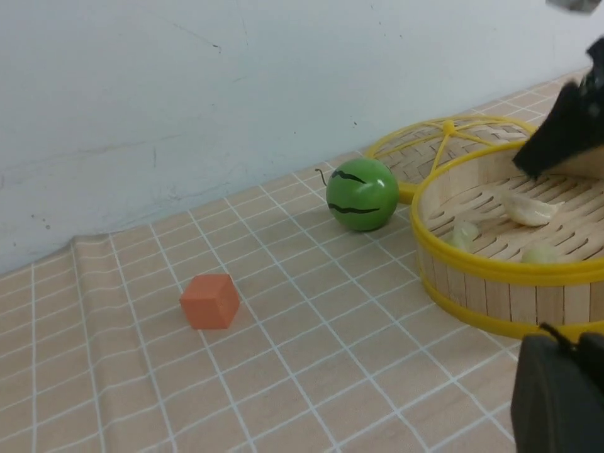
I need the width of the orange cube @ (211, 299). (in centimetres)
roughly 5.3 centimetres
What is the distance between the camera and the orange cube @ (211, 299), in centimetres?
48.7 centimetres or so.
